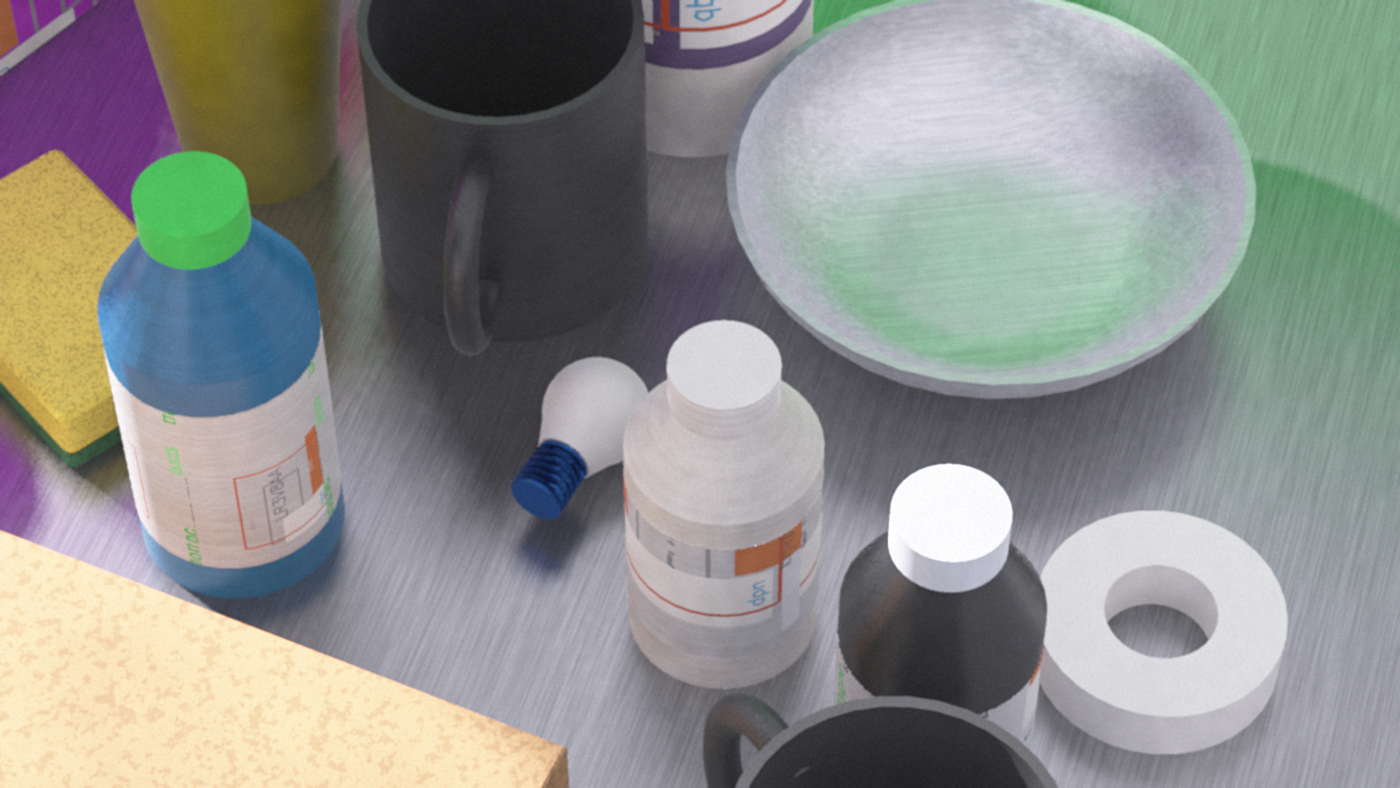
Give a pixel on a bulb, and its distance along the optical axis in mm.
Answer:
[578, 432], 1039 mm

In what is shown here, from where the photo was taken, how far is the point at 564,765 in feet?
3.114

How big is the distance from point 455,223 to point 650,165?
13.6 centimetres

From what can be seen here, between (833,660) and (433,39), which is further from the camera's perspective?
(433,39)

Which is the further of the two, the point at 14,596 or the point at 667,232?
the point at 667,232

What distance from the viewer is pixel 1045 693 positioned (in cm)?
101.3

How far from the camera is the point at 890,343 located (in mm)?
1084

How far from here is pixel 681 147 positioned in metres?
1.137

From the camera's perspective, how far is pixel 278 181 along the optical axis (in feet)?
3.676

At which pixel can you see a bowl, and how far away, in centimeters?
(990, 193), 112.5 centimeters

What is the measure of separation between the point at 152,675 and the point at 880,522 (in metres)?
0.222

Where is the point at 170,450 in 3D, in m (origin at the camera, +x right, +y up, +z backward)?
(-0.145, -0.015, -0.983)

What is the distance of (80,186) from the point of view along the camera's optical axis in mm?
1100

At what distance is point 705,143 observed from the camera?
113.6 centimetres

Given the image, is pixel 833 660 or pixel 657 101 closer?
pixel 833 660

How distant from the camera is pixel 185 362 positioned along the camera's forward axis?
3.133 ft

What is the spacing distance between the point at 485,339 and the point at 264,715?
0.151 m

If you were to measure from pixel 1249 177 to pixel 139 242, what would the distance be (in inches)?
13.37

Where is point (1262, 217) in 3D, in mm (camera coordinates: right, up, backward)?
(176, 55, -1124)
